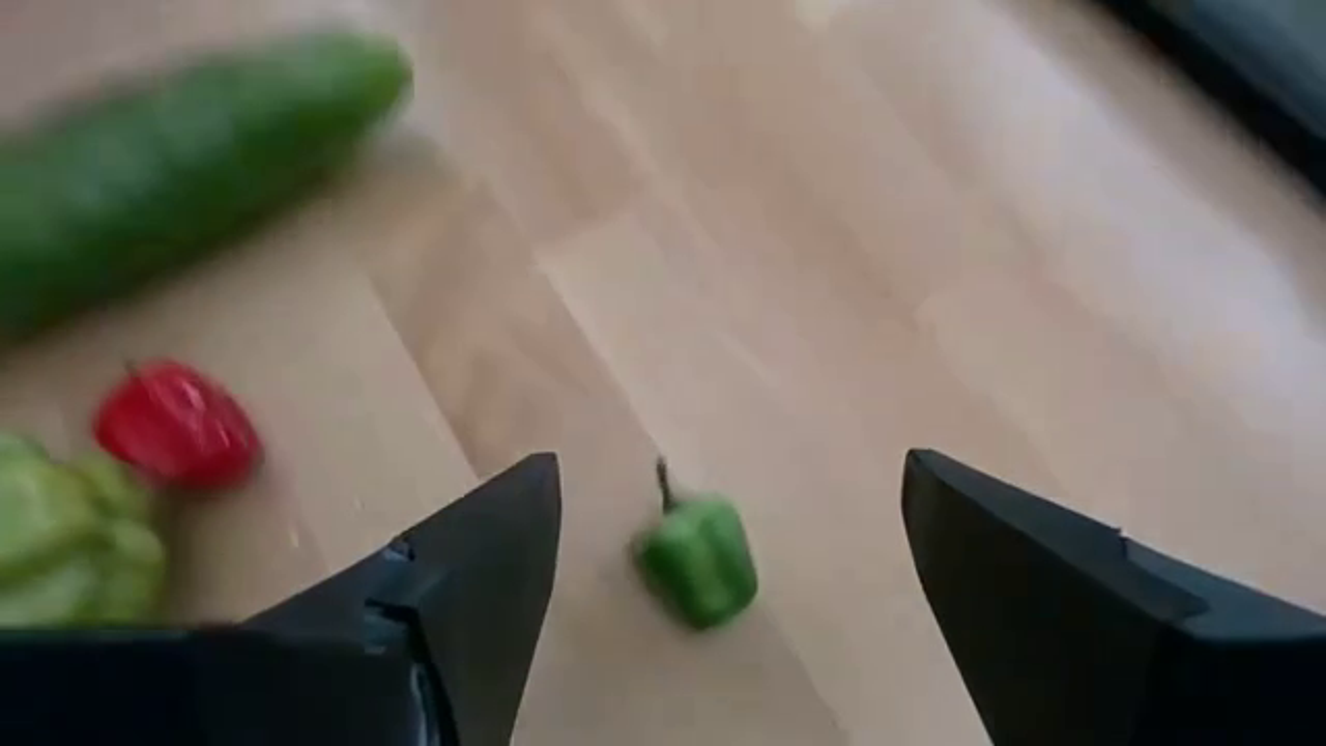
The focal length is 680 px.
### Grasp planning: width of the small red fruit at [179, 423]? [centimetres]
2.9 centimeters

### How far is the tiny green pepper at [697, 560] away from the small red fruit at [179, 423]? [centimetres]
14.1 centimeters

### What's the biggest dimension of the small red fruit at [179, 423]? [centimetres]
4.1 centimeters

### How far does the tiny green pepper at [697, 560] lie from the point of view of this shot? [centimetres]
17.6 centimeters

